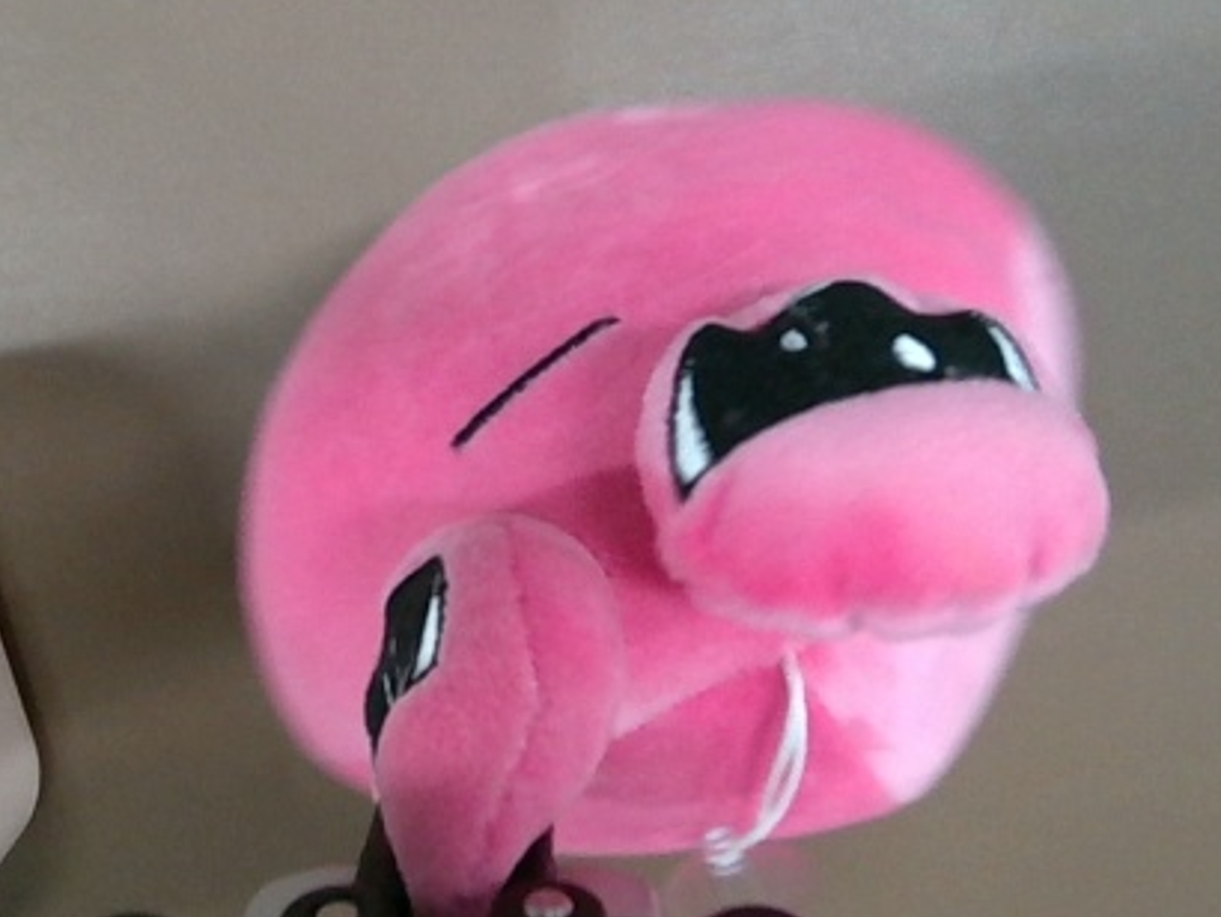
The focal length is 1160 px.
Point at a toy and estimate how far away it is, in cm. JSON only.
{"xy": [674, 474], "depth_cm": 16.6}
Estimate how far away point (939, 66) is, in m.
0.41
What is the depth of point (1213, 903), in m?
0.47
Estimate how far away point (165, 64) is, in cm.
42.9
